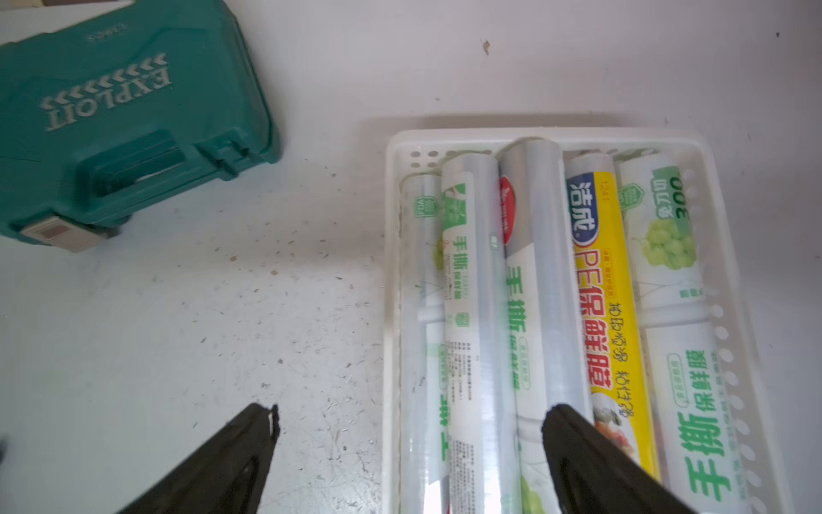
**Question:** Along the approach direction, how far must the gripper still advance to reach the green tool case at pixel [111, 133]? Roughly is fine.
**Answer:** 213 mm

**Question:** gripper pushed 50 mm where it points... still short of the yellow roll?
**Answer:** yep

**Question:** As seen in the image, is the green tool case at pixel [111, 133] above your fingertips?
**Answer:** yep

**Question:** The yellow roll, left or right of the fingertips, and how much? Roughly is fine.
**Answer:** right 140 mm

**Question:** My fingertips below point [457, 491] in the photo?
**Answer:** nope

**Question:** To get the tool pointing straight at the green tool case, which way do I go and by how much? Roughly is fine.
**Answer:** left 269 mm and up 64 mm

